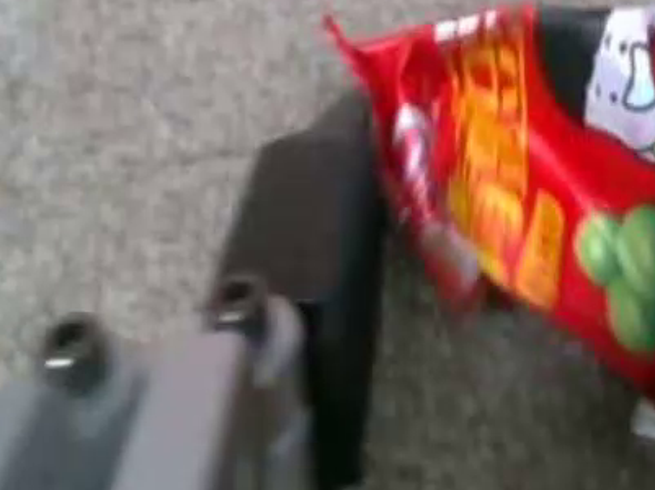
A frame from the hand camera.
Operator: Distance from the surface at 629,399 to the red wrapper near 543,182 in cm? Leave out the unit.
Robot: 2.8
Operator: Say the depth of the surface at 391,2. In cm, please. Leave out the unit.
Robot: 13.0
Operator: distance camera the red wrapper near 543,182
In cm, please. Leave out the unit.
Robot: 10.6
Operator: How much farther than the surface at 533,252 is the surface at 182,53 from the camera in cm? Leave out the unit.
Robot: 2.5
Operator: I want to know how far the surface at 533,252 is from the surface at 565,170. In cm, please. Leave out the unit.
Robot: 1.0
Operator: is the camera less than 6 centimetres away from the surface at 453,311
True or false?
Robot: false
Operator: depth from camera for the surface at 565,170
In cm, please. Leave out the unit.
Robot: 10.5
Operator: Estimate the camera's range to the surface at 629,399. In cm, please. Leave out the unit.
Robot: 11.2
